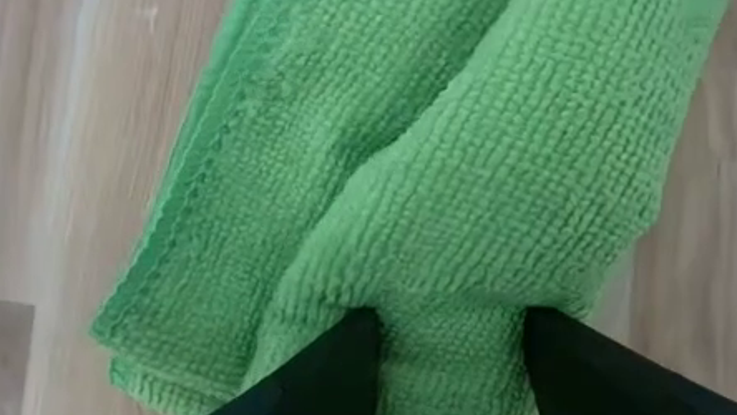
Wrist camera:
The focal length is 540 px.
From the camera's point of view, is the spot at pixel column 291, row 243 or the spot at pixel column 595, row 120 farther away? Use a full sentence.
For the spot at pixel column 595, row 120 versus the spot at pixel column 291, row 243, the deeper object is the spot at pixel column 291, row 243.
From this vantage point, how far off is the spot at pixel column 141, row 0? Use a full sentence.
Relative to the camera, the spot at pixel column 141, row 0 sits at a depth of 12.7 centimeters.
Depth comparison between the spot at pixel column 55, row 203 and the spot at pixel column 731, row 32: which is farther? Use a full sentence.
Between the spot at pixel column 55, row 203 and the spot at pixel column 731, row 32, the more distant from the lens is the spot at pixel column 55, row 203.
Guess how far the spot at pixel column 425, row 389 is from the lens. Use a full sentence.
The distance between the lens and the spot at pixel column 425, row 389 is 10.3 centimeters.
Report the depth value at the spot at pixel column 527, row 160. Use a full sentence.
The spot at pixel column 527, row 160 lies at roughly 9.5 centimeters from the camera.
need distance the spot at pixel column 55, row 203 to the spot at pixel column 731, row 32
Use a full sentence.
Measured point to point, the spot at pixel column 55, row 203 and the spot at pixel column 731, row 32 are 14.7 centimeters apart.
